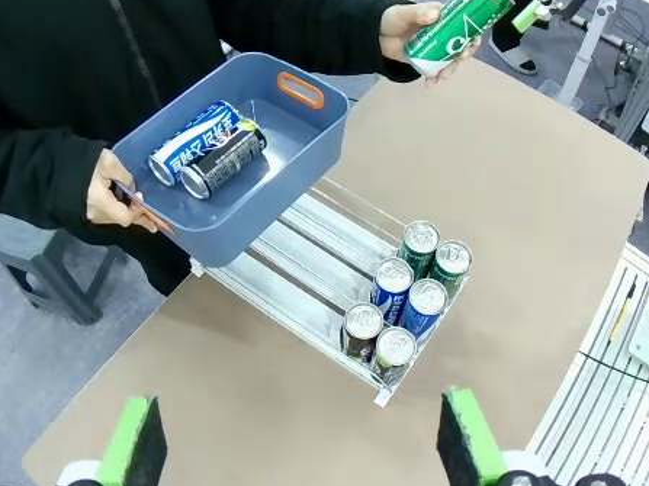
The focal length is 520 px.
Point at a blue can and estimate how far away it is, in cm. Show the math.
Location: (208, 131)
Edge pixels: (155, 176), (234, 109)
Size in pixels = √((234 − 155)² + (176 − 109)²) = 104 px
True size ≈ 13.7 cm
Distance from the camera = focal length × true size / size in pixels = 520 × 13.7 / 104 = 68.5 cm
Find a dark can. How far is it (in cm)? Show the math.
Location: (202, 177)
Edge pixels: (187, 190), (258, 130)
Size in pixels = √((258 − 187)² + (190 − 130)²) = 93 px
True size ≈ 11.8 cm
Distance from the camera = focal length × true size / size in pixels = 520 × 11.8 / 93 = 66.0 cm
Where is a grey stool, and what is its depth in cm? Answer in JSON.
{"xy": [28, 250], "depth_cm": 143.4}
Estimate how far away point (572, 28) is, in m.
2.51
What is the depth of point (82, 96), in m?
0.64
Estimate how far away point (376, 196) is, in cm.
91.4
